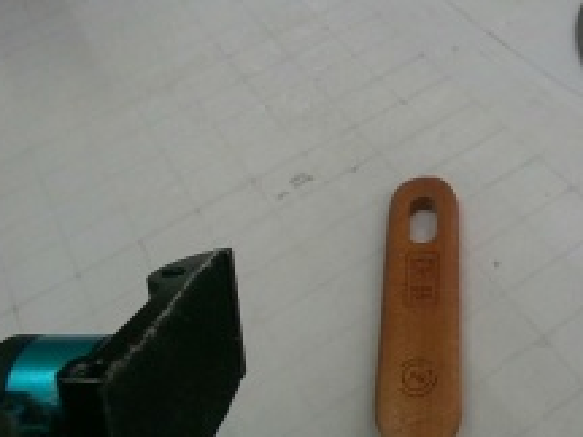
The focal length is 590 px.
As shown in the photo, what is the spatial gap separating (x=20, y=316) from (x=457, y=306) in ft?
0.510

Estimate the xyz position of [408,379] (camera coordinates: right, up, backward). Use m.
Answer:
(0.034, -0.046, -0.164)

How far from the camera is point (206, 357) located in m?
0.088

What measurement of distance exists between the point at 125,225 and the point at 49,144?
67mm

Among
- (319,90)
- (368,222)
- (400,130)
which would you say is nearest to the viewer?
(368,222)

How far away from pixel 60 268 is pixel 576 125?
20.4 centimetres

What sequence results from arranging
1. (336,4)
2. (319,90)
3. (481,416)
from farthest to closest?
(336,4)
(319,90)
(481,416)

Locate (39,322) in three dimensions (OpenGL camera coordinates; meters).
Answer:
(-0.087, -0.037, -0.225)

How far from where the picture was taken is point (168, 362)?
77 millimetres

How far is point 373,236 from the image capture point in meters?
0.210

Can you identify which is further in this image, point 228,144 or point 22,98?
point 22,98

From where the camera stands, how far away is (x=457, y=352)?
0.545 ft

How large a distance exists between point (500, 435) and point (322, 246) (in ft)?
0.295

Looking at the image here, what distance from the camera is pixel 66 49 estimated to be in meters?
0.327

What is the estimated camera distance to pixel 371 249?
0.207 metres

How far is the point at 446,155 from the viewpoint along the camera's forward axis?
0.736 feet

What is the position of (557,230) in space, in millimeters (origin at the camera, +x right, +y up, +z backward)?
(92, -4, -191)

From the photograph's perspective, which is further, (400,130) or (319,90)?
(319,90)

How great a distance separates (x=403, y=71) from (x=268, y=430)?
16.3 centimetres

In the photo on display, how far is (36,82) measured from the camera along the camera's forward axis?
31.5 centimetres

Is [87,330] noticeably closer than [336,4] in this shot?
Yes

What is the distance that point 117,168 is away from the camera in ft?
0.864

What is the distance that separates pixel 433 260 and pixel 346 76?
0.369ft
